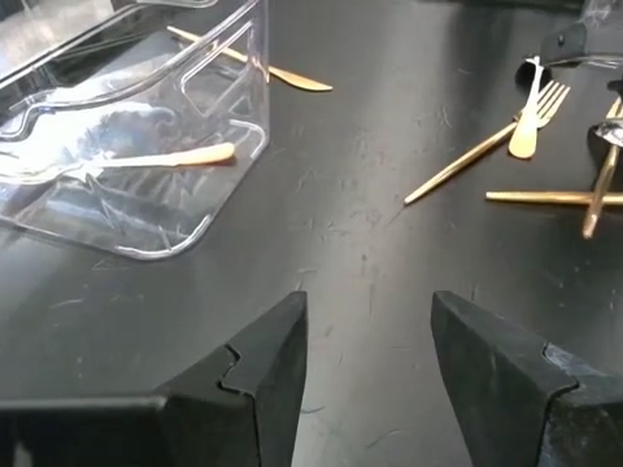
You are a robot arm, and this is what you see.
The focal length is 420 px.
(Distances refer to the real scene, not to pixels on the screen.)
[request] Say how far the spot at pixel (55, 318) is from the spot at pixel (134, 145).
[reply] 14.1 centimeters
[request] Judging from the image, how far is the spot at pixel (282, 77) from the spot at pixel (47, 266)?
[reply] 24.5 centimeters
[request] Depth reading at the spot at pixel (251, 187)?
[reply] 28.2 centimeters
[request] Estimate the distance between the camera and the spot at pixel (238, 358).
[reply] 6.9 centimeters
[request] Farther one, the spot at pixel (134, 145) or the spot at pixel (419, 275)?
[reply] the spot at pixel (134, 145)
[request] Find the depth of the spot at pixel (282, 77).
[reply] 38.2 centimeters
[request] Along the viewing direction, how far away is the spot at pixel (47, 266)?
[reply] 24.2 centimeters
